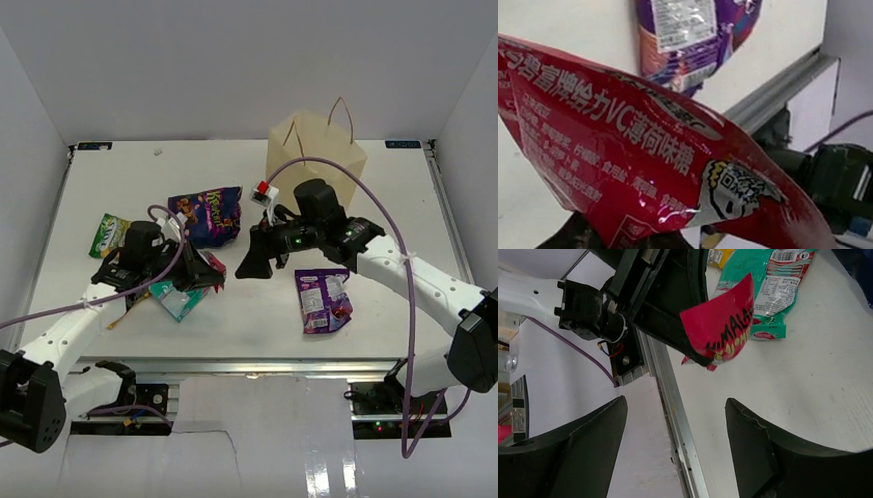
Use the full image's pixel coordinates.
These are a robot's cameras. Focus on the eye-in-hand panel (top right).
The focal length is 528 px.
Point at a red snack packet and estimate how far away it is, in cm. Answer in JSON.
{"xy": [631, 149], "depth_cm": 10.8}
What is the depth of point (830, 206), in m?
0.492
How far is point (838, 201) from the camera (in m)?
0.490
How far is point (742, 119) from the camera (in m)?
0.549
